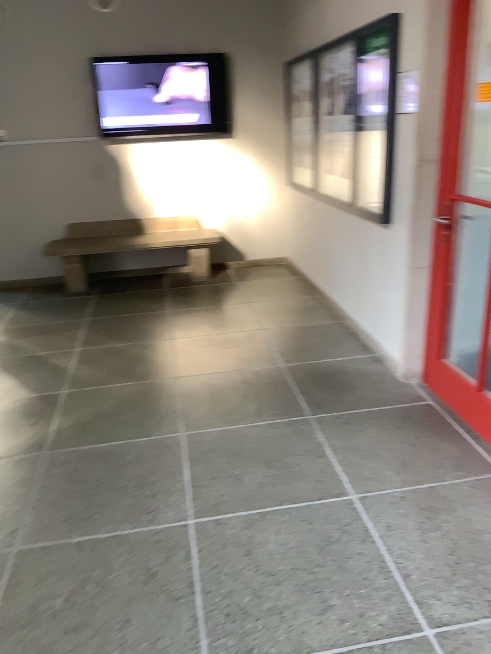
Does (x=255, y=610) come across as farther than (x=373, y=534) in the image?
No

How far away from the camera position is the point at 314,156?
453 cm

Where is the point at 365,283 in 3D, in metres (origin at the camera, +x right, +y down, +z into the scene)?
(0.82, -0.28, 3.74)

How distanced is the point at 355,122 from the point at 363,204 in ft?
1.74

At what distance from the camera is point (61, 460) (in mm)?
2674

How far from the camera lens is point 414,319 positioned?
3090mm

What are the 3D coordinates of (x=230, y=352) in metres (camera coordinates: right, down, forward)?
(-0.11, 0.19, 3.80)

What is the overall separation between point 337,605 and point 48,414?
199 cm

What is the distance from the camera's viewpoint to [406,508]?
222 cm

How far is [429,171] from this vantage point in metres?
2.72

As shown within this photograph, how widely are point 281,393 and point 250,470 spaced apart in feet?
2.48

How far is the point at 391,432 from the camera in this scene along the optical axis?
9.07 ft

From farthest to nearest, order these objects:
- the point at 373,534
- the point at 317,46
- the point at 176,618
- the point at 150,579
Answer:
the point at 317,46 > the point at 373,534 > the point at 150,579 > the point at 176,618

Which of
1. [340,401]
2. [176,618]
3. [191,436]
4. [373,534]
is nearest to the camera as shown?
[176,618]

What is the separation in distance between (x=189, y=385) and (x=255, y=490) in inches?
43.8

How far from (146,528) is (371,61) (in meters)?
2.86

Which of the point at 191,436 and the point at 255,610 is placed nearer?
the point at 255,610

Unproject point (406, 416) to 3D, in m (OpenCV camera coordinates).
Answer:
(0.85, 0.48, 2.90)

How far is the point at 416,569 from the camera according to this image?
1.92m

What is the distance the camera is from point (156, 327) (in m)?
4.34

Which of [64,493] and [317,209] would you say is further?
[317,209]

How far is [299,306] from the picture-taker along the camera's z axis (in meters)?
4.63

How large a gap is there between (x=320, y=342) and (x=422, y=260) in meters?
1.15
